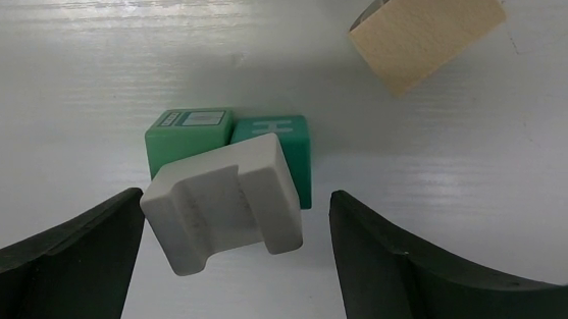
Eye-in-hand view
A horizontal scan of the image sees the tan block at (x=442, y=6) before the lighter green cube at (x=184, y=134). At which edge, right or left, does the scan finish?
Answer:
Left
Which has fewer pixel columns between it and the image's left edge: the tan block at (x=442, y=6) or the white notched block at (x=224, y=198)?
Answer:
The white notched block
